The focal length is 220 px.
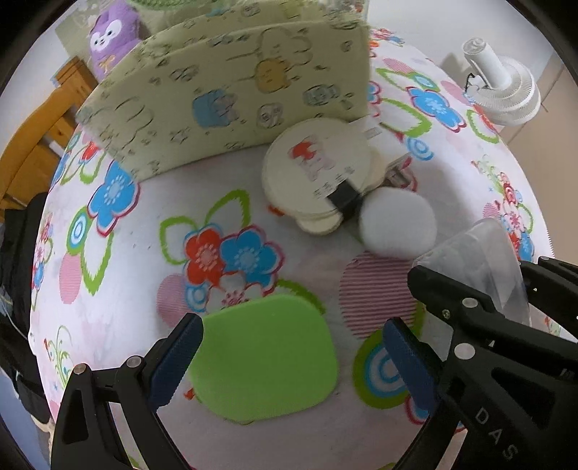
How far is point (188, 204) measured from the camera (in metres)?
0.15

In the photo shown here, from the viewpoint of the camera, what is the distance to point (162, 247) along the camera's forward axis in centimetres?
14.7

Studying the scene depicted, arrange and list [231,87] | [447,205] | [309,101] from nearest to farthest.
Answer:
[231,87] → [309,101] → [447,205]

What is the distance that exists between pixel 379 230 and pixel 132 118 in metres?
0.17

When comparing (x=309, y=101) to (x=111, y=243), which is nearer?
(x=309, y=101)

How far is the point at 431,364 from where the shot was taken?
0.204 ft

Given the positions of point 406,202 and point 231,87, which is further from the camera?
point 406,202

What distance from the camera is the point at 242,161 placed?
162 millimetres

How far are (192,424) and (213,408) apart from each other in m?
0.03

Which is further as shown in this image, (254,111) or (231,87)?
(254,111)

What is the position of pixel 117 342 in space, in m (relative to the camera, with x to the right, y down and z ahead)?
(-0.141, 0.073, 0.127)

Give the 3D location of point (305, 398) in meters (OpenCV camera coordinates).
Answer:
(0.008, 0.085, 0.110)

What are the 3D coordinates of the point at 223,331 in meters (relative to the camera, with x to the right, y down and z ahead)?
(-0.040, 0.047, 0.122)

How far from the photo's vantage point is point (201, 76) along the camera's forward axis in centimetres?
8.9

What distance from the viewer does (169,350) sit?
0.07 m

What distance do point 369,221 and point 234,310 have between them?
9.6 cm

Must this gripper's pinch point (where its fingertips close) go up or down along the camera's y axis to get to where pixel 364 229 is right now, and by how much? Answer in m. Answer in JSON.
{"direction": "up", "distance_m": 0.048}

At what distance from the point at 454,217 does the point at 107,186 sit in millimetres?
333

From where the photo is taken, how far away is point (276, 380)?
114 millimetres

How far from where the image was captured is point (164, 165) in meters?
0.15

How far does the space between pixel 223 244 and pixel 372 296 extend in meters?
0.10

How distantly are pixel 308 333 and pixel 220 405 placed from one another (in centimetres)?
7.4

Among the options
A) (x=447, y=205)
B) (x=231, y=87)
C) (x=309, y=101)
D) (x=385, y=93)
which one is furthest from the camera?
(x=385, y=93)

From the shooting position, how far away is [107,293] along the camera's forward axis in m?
0.14

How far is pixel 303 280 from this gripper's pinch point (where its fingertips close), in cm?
2.0

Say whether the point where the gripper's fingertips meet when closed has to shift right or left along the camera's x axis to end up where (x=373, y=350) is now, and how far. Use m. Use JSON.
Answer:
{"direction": "right", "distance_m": 0.051}

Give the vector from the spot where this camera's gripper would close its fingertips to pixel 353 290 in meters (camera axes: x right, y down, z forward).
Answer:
(0.038, -0.011, 0.002)
